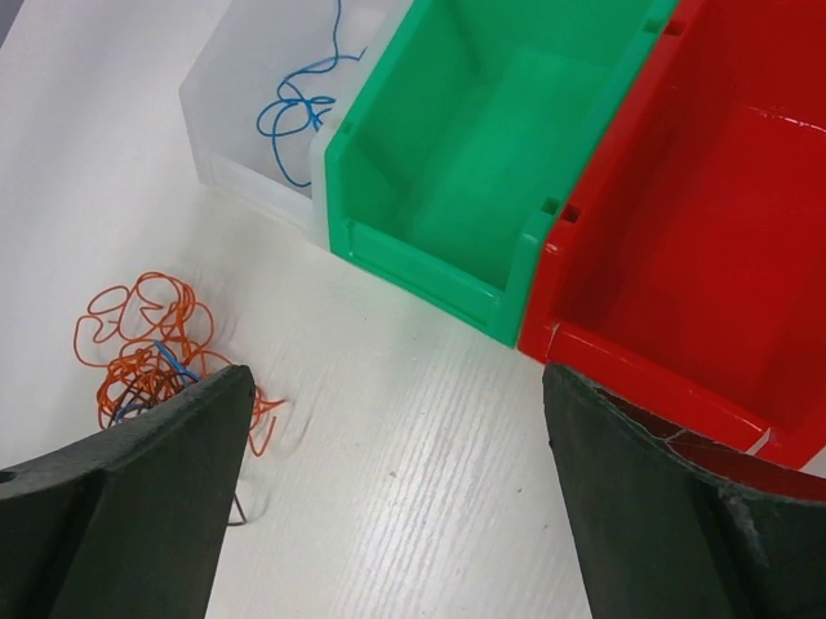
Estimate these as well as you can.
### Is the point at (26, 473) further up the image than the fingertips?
no

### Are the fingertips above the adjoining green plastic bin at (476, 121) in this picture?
no

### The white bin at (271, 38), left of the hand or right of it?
left

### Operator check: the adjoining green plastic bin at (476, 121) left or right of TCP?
right

